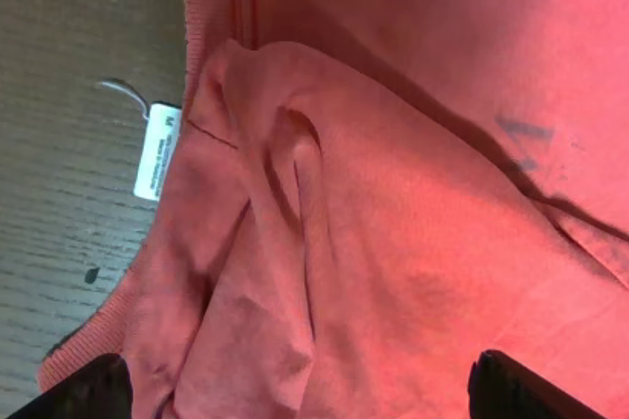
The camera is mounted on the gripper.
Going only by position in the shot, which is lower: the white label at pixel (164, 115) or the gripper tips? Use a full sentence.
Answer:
In the shot, the gripper tips appear lower than the white label at pixel (164, 115).
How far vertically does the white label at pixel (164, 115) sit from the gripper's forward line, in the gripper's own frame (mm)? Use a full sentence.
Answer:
For the arm to point straight at the white label at pixel (164, 115), its up/down shift in the gripper's own frame is 26 mm up.
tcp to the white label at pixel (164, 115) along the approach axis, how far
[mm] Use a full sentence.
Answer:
In the pointing direction, the distance still to close between the jaws and the white label at pixel (164, 115) is 89 mm.
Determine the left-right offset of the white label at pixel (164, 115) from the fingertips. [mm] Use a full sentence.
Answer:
For the fingers to line up with the white label at pixel (164, 115), the hand should shift 45 mm to the left.
